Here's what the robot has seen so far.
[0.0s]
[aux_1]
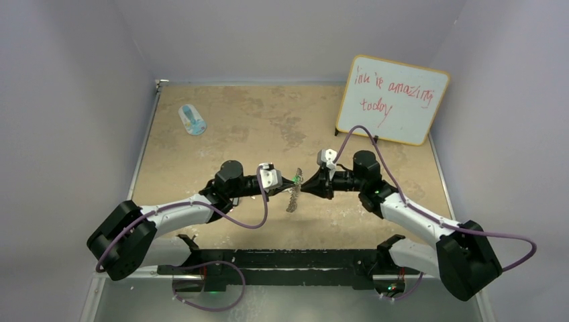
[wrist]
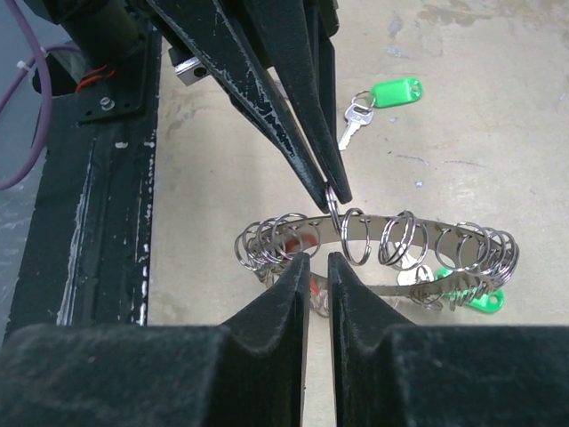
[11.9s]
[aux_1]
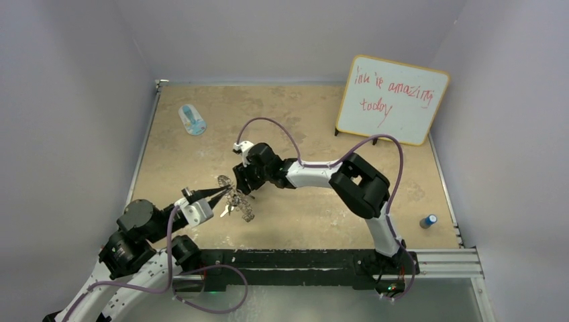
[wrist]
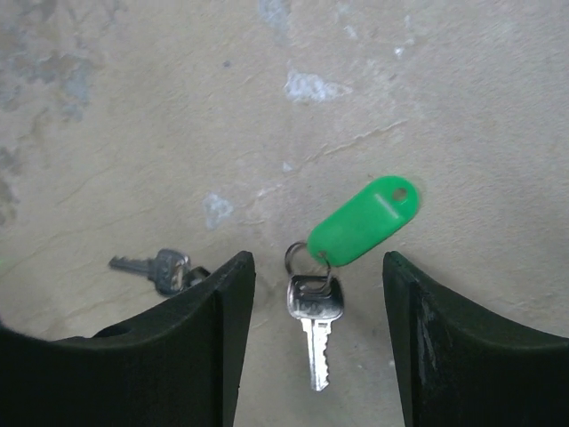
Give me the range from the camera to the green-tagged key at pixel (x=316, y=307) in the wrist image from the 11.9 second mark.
The distance from the camera to the green-tagged key at pixel (x=316, y=307) in the wrist image from the 11.9 second mark comes out to 16 centimetres.
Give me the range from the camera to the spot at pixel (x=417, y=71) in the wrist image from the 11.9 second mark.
The spot at pixel (x=417, y=71) in the wrist image from the 11.9 second mark has a depth from the camera of 14 centimetres.
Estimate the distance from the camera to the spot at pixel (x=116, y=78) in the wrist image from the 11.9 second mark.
In camera coordinates, the spot at pixel (x=116, y=78) in the wrist image from the 11.9 second mark has a depth of 21 centimetres.
